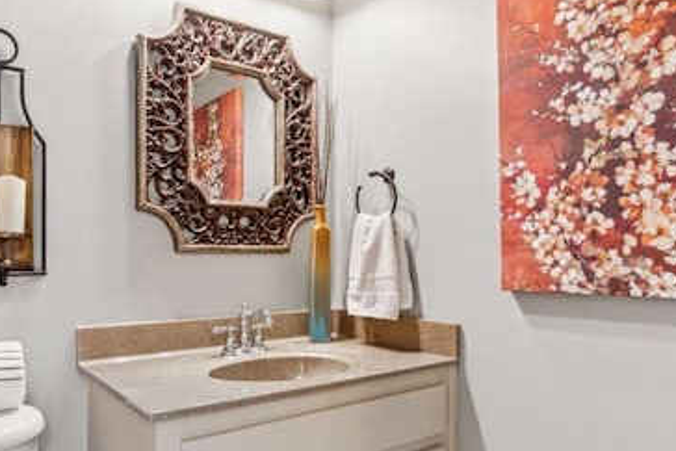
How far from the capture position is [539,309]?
143cm

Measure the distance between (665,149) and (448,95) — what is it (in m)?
0.61

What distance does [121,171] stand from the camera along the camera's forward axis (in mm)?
1479

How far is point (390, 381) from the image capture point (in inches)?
55.5

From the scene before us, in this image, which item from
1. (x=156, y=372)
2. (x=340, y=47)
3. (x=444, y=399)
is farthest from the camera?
(x=340, y=47)

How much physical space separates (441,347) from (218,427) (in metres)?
0.79

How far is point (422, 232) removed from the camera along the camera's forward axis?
1710 mm

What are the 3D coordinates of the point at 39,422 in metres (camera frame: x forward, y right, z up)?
(1.13, -0.70, -0.46)

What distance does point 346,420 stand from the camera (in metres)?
1.29

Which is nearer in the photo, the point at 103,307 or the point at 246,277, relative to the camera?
the point at 103,307

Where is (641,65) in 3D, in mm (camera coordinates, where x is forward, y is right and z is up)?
(1260, 633, 333)

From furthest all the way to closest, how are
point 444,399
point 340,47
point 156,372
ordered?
point 340,47 > point 444,399 > point 156,372

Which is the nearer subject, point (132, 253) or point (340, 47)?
point (132, 253)

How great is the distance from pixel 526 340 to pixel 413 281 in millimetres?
395

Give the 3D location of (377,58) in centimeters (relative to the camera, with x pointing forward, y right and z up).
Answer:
(188, 12, 56)

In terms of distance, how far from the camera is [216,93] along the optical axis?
5.58 feet

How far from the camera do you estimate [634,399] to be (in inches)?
49.6

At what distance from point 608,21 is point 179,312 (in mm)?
1328

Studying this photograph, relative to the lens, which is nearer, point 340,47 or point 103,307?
point 103,307

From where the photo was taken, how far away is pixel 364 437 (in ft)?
4.36

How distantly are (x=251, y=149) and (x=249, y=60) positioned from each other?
0.95ft

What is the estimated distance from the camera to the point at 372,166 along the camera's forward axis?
1877 mm

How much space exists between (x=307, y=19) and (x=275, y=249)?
2.77 ft
